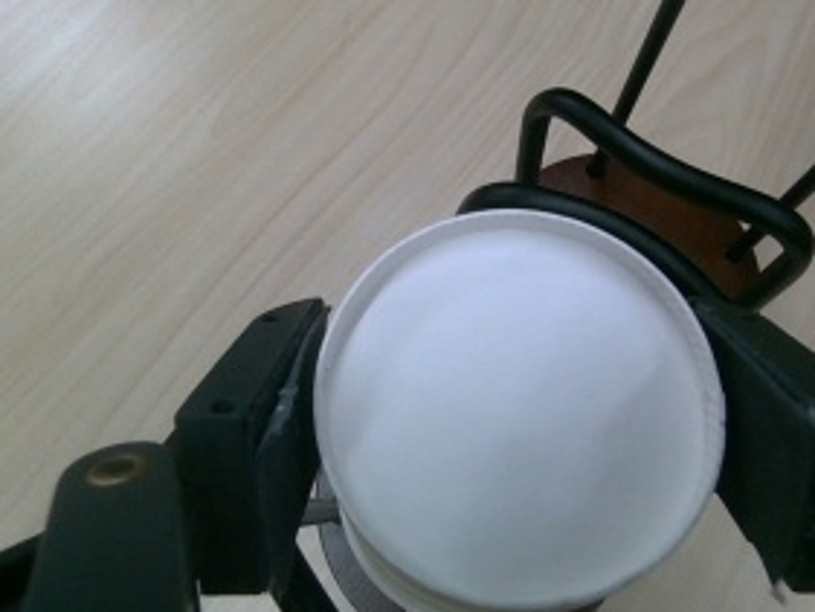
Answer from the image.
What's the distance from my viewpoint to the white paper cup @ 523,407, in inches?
2.9 inches
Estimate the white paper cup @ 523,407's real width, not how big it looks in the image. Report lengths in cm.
4.9 centimetres
